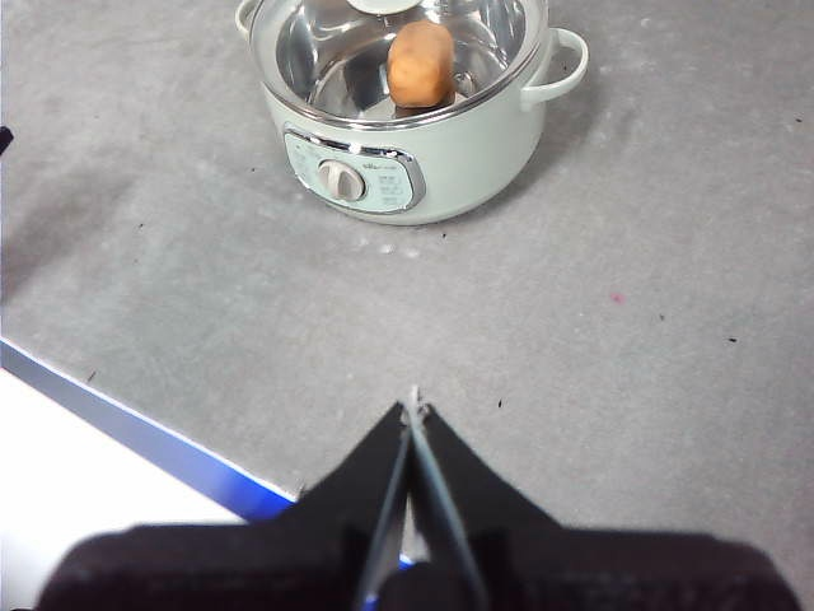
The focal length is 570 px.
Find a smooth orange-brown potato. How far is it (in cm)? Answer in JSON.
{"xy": [422, 50], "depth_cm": 49.1}
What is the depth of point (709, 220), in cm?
49.3
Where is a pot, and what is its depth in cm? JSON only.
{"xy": [388, 164], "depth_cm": 43.0}
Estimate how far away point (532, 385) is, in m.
0.445
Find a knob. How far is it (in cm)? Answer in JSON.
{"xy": [340, 178], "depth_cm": 44.5}
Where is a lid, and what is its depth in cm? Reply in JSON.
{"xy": [318, 50], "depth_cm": 53.1}
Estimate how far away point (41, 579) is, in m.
0.419
